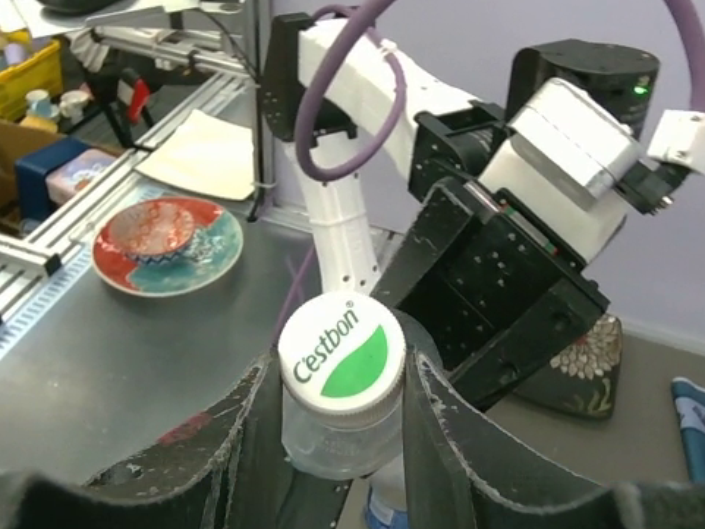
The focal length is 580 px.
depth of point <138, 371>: 0.721 m
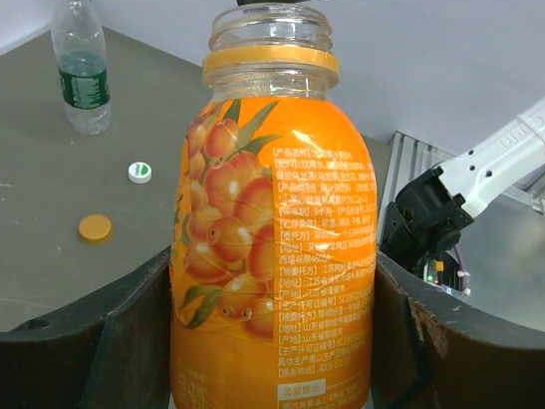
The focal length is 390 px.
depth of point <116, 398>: 0.080 m
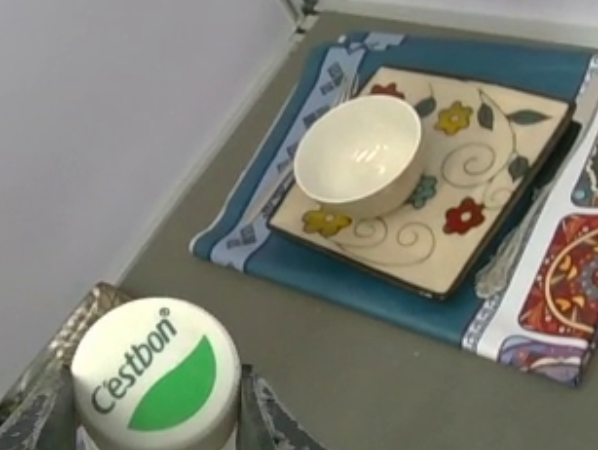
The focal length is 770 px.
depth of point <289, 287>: 0.725 m
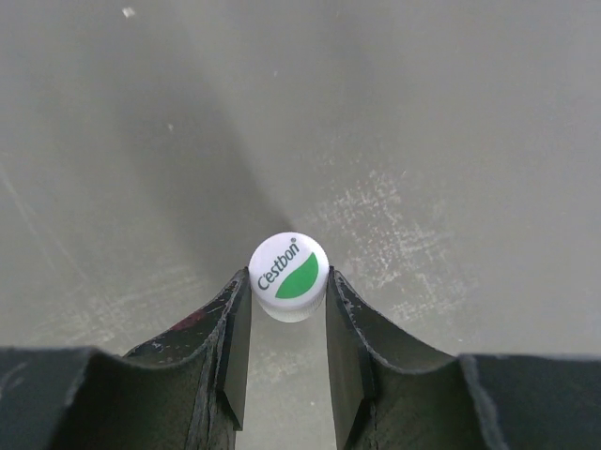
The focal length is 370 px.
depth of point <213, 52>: 0.161 m
